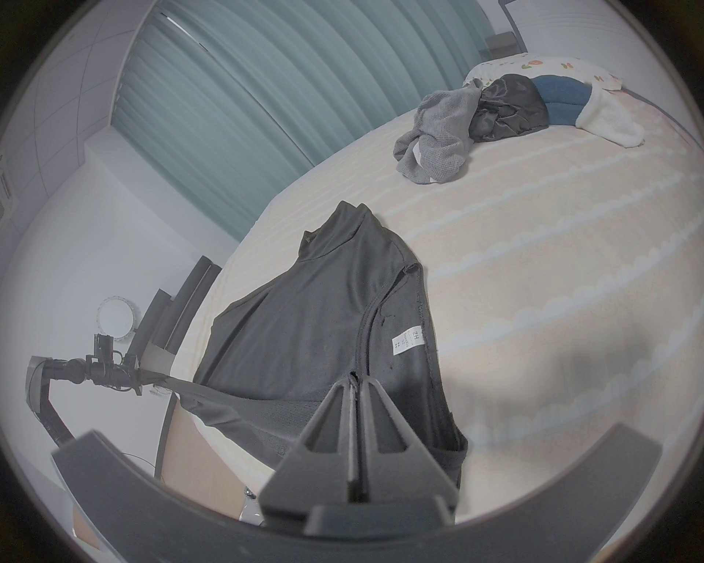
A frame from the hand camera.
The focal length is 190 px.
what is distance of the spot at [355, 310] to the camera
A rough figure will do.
Approximately 0.22 metres.
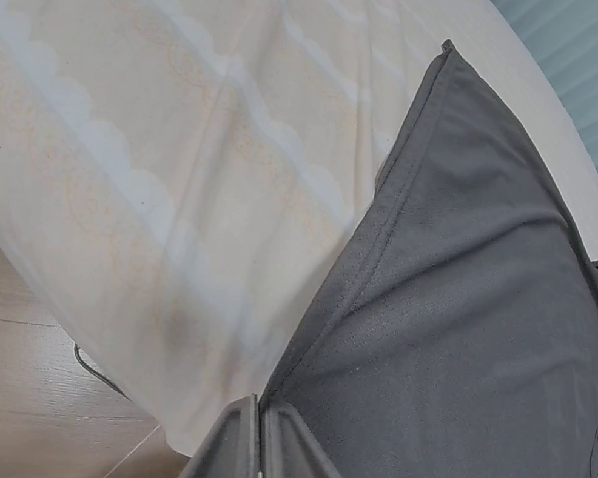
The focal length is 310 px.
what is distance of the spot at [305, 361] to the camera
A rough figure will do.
Approximately 0.13 metres.
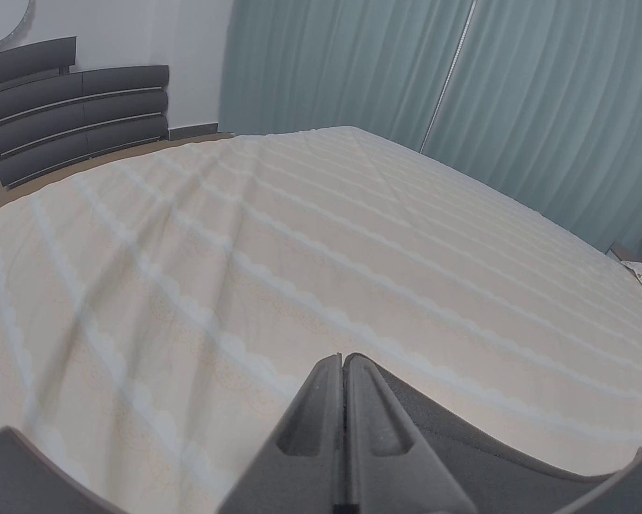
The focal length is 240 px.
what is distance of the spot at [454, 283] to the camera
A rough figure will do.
Approximately 0.30 metres.
